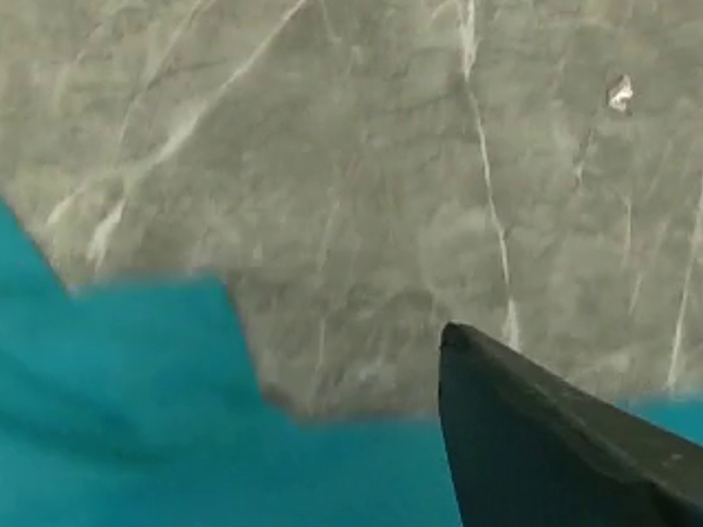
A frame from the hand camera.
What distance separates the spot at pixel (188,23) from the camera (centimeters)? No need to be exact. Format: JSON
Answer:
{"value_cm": 28}
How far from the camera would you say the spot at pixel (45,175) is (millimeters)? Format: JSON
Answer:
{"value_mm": 266}
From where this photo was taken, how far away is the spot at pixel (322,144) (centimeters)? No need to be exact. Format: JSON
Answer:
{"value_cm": 29}
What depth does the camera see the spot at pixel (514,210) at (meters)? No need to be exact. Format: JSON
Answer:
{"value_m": 0.31}
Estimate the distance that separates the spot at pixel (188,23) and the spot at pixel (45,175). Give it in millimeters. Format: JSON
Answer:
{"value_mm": 70}
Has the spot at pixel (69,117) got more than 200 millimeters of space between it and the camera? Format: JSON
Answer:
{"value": true}
